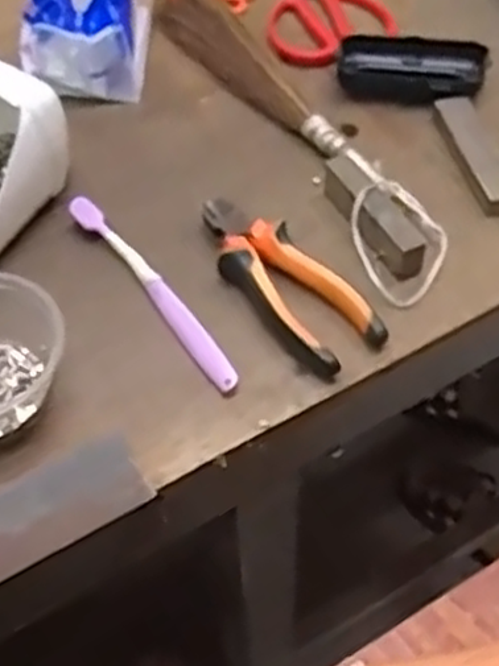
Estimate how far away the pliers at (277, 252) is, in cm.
54.9
